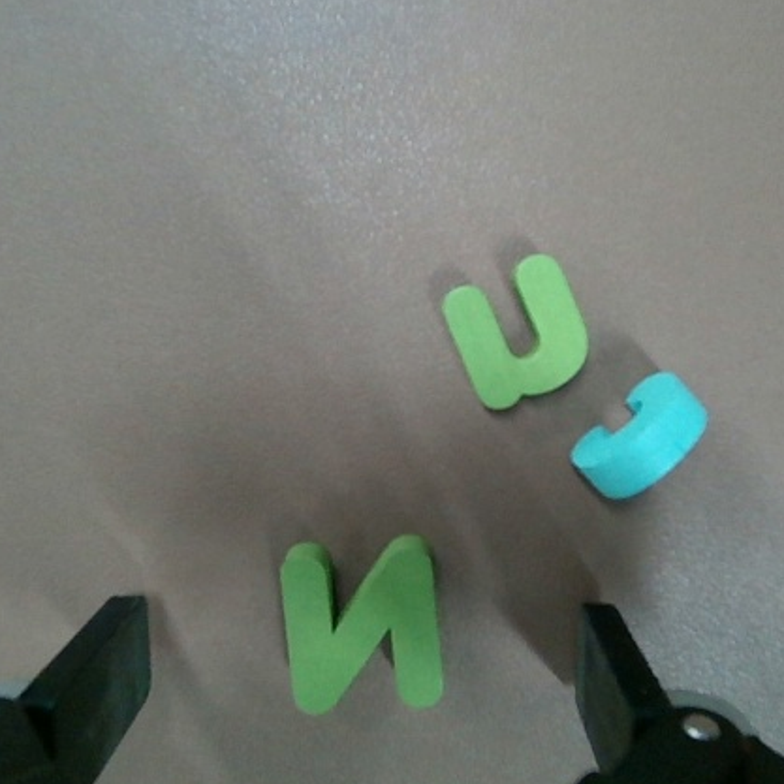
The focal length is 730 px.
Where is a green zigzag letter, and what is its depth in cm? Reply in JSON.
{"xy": [331, 649], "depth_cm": 14.1}
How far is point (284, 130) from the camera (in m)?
0.140
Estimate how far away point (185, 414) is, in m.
0.145
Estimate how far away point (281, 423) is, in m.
0.145
